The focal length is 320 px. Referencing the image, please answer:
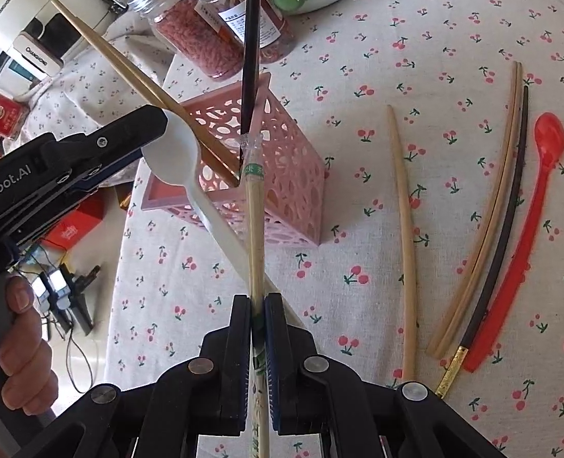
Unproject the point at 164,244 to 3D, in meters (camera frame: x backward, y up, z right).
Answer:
(-0.297, -0.015, -0.116)

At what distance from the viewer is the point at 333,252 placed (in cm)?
21.5

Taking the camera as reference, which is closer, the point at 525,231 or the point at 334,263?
the point at 525,231

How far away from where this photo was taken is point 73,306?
761 mm

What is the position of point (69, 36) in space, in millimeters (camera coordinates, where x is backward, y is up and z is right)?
(-404, 357, -386)

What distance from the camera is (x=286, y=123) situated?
7.05 inches

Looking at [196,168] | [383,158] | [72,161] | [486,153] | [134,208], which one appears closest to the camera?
[72,161]

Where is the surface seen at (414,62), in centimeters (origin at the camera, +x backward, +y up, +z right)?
(-22.7, 14.0, 11.5)

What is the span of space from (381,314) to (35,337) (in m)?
0.19

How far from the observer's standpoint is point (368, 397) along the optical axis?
0.07 m

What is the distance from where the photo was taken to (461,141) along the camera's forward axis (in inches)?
7.58

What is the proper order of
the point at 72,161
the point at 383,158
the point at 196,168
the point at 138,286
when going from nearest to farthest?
the point at 72,161 < the point at 196,168 < the point at 383,158 < the point at 138,286

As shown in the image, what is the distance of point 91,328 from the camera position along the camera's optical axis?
0.80 metres

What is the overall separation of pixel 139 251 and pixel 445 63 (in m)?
0.34

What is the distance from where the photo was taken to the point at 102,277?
2.752ft

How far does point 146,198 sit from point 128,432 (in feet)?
0.45

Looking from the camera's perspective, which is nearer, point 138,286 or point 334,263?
point 334,263

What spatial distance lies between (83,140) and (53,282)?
92.5 cm

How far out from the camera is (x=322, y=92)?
10.32 inches

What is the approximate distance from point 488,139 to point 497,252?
0.267ft

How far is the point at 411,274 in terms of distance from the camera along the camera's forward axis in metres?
0.18

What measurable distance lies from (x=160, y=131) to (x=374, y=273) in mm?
151

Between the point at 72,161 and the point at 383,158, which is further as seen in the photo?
the point at 383,158
